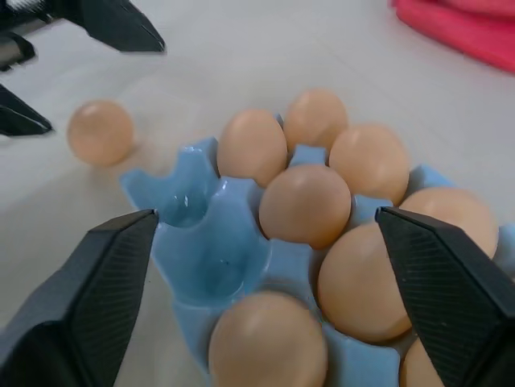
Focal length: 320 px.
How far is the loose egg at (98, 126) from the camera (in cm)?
21.6
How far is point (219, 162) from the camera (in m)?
0.194
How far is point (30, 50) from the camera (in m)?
0.186
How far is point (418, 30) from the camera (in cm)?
37.2
